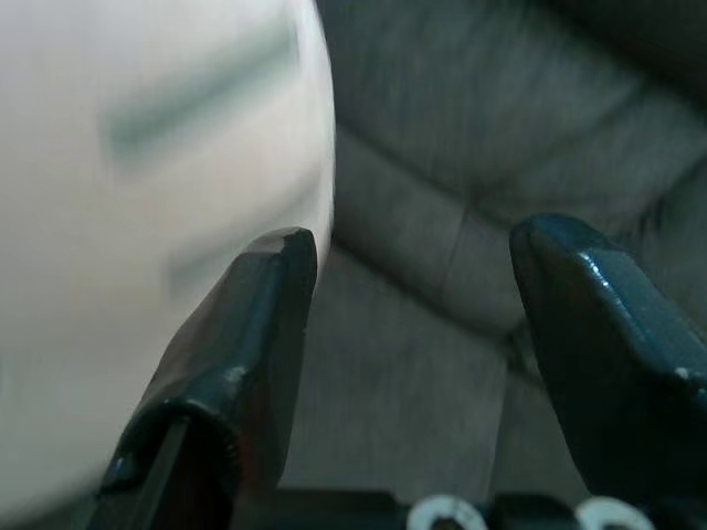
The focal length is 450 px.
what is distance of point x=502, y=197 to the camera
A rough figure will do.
47 centimetres

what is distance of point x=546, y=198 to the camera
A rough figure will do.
46 centimetres

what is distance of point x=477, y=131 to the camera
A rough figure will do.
44 centimetres

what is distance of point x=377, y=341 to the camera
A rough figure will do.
47 centimetres

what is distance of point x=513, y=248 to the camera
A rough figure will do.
10 centimetres

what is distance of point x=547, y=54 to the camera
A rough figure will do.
42 centimetres

